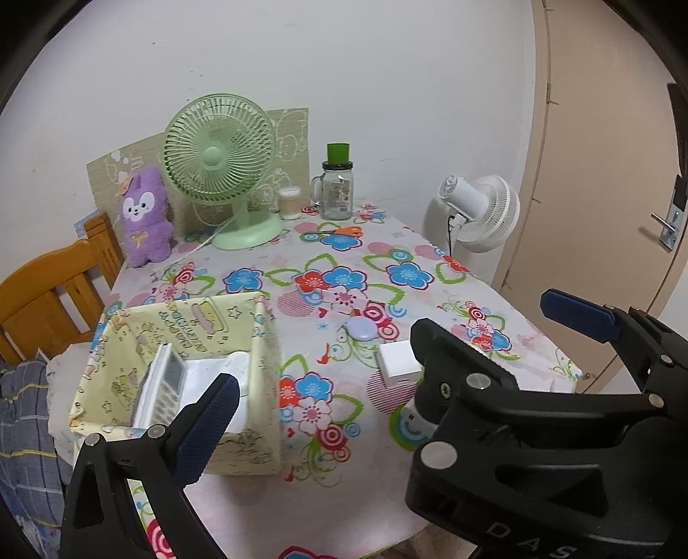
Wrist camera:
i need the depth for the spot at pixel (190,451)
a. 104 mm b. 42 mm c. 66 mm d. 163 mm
c
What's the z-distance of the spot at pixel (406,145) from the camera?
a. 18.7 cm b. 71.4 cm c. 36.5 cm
b
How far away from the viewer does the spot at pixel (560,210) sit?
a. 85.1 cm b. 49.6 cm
a
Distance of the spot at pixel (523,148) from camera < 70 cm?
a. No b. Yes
a
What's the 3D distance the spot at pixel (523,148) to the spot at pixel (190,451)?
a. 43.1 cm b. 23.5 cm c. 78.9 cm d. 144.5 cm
d
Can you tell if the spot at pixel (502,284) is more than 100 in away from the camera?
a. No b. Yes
a
